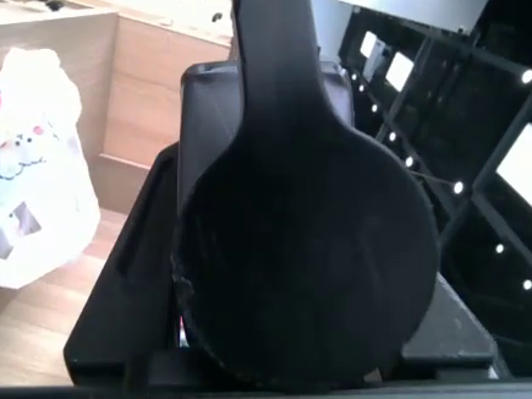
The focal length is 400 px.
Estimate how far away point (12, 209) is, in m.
0.478
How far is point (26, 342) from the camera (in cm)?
60.9
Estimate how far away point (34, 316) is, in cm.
65.5
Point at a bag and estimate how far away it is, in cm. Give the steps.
Location: (27, 208)
Endpoints: (3, 65), (39, 277)
Size in pixels = √((39 - 3)² + (277 - 65)²) = 215 px
Actual size ≈ 27.5 cm
Distance = focal length · actual size / size in pixels = 400 · 27.5 / 215 = 51.2 cm
